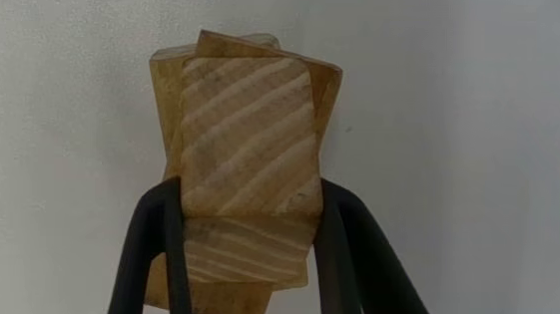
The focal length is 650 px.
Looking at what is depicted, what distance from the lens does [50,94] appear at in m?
0.17

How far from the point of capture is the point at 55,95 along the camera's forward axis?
165mm

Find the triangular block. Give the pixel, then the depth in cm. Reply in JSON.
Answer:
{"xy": [247, 141], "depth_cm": 12.2}

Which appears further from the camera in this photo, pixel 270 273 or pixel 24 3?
pixel 24 3

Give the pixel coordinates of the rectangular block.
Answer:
[330,90]

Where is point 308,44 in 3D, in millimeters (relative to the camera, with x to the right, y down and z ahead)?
(7, -28, 168)

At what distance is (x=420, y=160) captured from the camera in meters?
0.18

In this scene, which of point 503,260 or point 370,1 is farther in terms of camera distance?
point 503,260

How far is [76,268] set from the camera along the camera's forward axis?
0.581ft

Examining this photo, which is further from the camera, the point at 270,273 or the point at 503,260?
the point at 503,260

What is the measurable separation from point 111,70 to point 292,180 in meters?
0.07

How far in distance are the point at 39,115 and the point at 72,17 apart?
27mm

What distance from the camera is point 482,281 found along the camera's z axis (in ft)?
0.62

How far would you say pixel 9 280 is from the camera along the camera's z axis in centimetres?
17.6

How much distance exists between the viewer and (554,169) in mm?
183

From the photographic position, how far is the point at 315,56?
169 millimetres

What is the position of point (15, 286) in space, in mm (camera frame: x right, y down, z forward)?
(-77, 37, 176)

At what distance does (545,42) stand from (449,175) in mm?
40

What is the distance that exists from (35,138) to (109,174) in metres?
0.02
